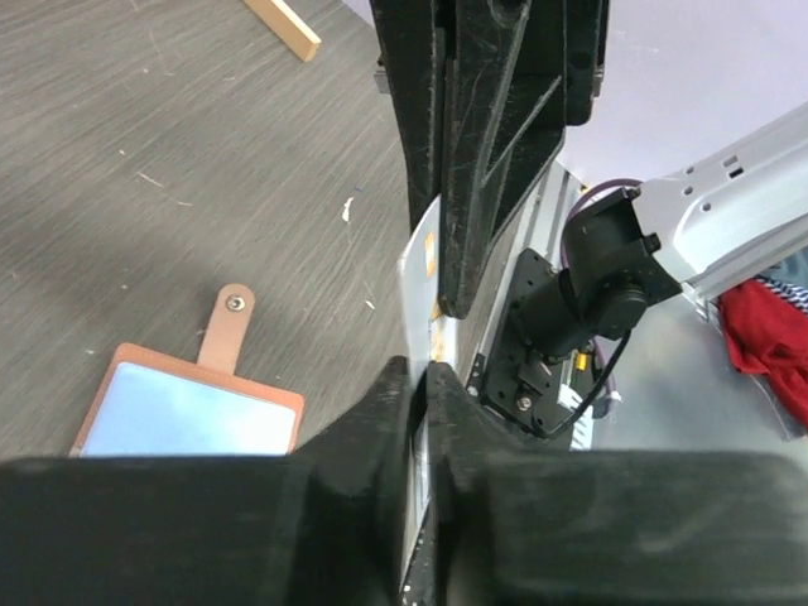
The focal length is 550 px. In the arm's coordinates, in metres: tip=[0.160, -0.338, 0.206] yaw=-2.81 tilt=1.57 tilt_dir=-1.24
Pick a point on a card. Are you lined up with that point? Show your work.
Card: pixel (418, 283)
Where the gripper would land if lowered straight down: (223, 545)
Gap right in the image: about -0.015 m (as if seen from straight overhead; perspective puts the point's pixel right of the landing spot)
Gap up in the image: about 0.005 m
Image right, in the arm's axes = (cos(yaw), sin(yaw)) = (cos(-2.81), sin(-2.81)) = (-0.946, -0.326)
Image up, in the arm's axes = (-sin(yaw), cos(yaw)) = (0.326, -0.946)
Move = gap right * image right + gap up * image up = -0.015 * (-0.946, -0.326) + 0.005 * (0.326, -0.946) = (0.016, 0.000) m
New position = tip + move = (0.160, -0.338) + (0.016, 0.000) = (0.176, -0.338) m
Length of the move = sqrt(0.016^2 + 0.000^2) = 0.016 m
Lined up (within 0.02 m)? 0.016 < 0.02, so yes
